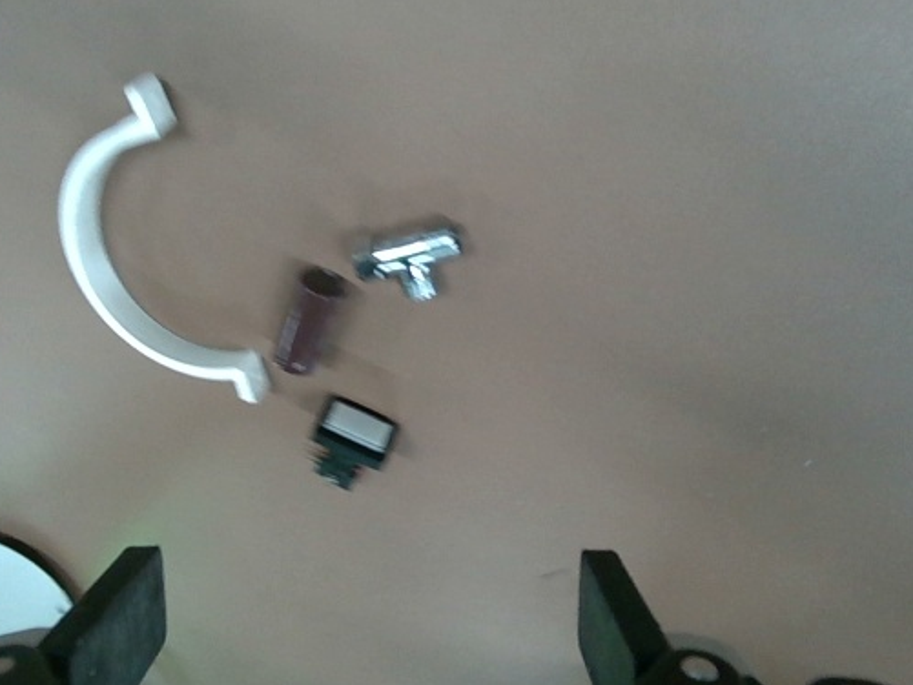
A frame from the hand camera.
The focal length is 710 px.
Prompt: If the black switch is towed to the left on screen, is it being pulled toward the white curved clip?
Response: yes

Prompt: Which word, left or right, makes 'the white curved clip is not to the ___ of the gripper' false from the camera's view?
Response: left

